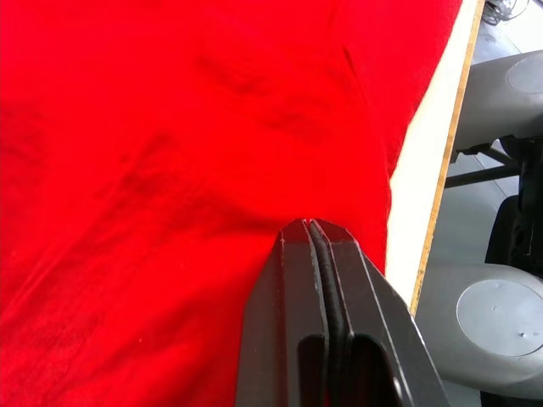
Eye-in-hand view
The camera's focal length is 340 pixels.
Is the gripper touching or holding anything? The gripper's closed dark jaws appear to be on or just above the red cloth, but it isn't clear whether they are gripping it.
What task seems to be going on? The robot seems to be handling a piece of cloth on a table, perhaps to fold or flatten it.
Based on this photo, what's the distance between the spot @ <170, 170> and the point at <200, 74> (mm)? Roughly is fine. About 38 millimeters, straight-line.
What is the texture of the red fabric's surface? Mostly smooth with soft wrinkles
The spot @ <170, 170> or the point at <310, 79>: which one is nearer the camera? The spot @ <170, 170> is closest.
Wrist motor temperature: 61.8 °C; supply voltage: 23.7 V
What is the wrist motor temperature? The wrist motor temperature is 61.8 °C.
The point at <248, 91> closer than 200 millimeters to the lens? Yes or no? yes
